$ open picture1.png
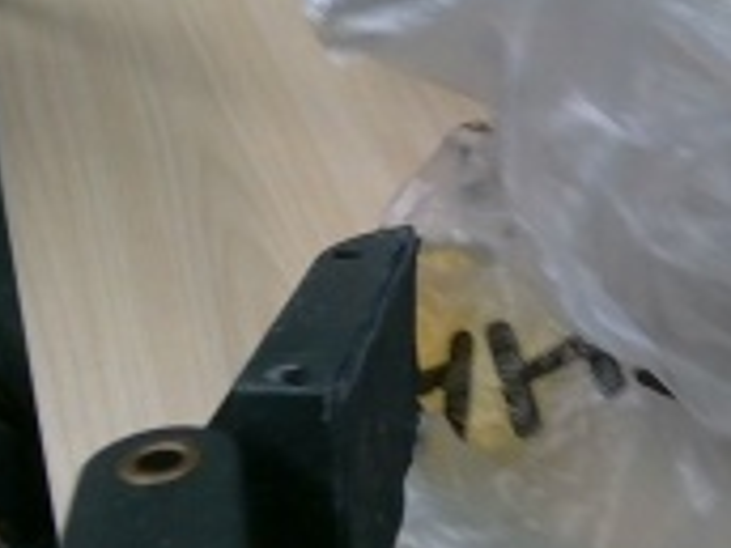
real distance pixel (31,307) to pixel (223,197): 7 cm
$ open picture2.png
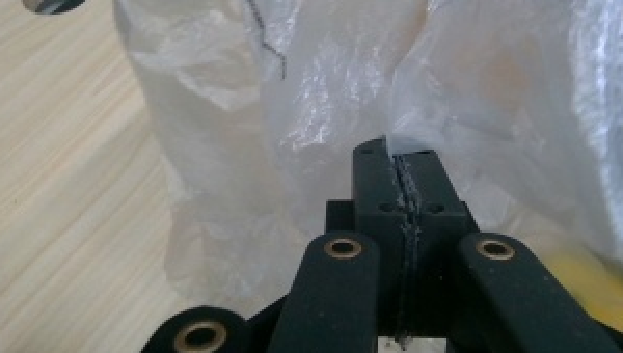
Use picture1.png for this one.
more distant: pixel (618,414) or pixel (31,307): pixel (31,307)
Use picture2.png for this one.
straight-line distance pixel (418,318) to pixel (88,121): 28 cm
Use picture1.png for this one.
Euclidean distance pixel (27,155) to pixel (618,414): 24 cm
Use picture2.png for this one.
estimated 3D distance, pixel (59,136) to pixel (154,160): 7 cm
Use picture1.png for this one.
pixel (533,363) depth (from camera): 26 cm
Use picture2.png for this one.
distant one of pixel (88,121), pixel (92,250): pixel (88,121)
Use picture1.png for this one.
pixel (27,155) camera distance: 37 cm
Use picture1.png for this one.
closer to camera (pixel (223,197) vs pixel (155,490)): pixel (155,490)
